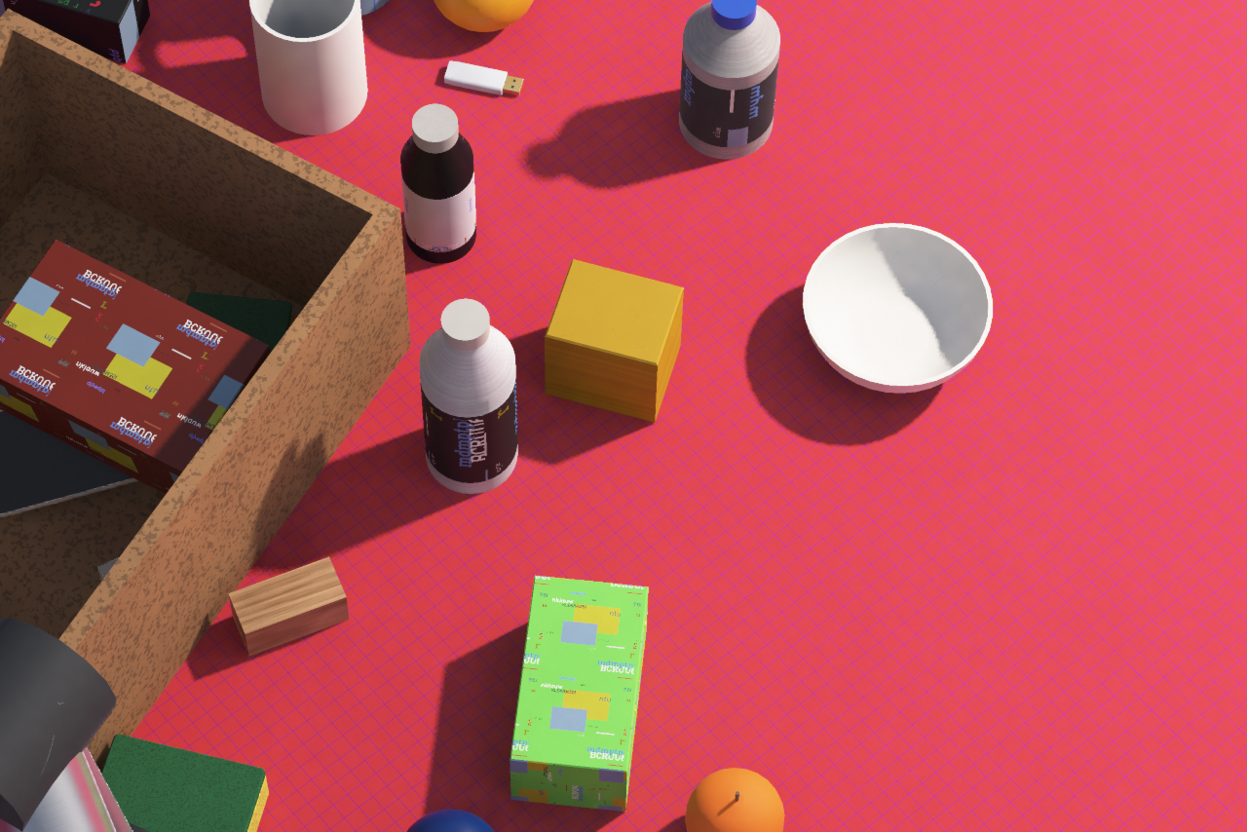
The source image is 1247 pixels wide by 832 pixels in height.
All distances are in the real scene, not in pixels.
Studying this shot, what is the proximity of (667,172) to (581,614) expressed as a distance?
37.9 centimetres

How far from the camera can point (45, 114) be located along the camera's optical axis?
2355 millimetres

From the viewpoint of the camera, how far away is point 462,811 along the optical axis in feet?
7.056

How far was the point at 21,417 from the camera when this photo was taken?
89.80 inches

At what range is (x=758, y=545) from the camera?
7.539 feet

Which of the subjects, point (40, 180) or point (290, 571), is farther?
point (40, 180)

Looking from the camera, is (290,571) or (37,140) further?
(37,140)

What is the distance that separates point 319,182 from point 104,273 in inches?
6.00

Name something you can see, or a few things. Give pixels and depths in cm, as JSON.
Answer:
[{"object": "box", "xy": [119, 366], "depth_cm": 222.6}]

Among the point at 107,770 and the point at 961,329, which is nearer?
the point at 107,770

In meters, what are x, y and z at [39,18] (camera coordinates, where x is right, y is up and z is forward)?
(-0.407, 0.277, 2.462)

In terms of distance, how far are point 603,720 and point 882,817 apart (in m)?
0.189

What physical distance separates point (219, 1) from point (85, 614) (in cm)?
59.2

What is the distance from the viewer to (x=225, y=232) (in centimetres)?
235.1

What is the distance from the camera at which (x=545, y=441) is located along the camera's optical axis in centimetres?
233.3

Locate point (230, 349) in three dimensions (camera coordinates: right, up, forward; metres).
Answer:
(-0.248, 0.042, 2.226)

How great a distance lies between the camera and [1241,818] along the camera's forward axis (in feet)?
7.245

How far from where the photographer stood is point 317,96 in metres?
2.409
